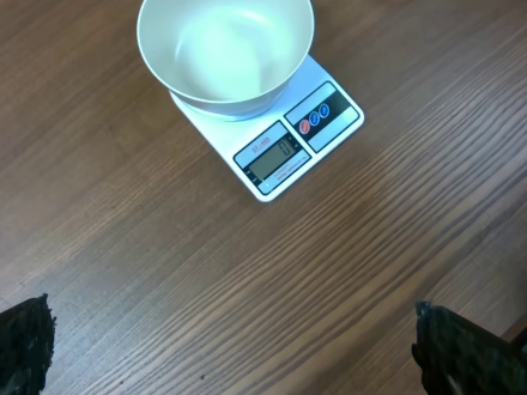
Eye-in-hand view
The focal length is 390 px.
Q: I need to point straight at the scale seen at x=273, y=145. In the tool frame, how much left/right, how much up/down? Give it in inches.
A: right 1 inch and down 3 inches
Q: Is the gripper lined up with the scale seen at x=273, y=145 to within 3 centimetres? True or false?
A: false
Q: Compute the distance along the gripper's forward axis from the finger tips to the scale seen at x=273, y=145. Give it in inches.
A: 13 inches
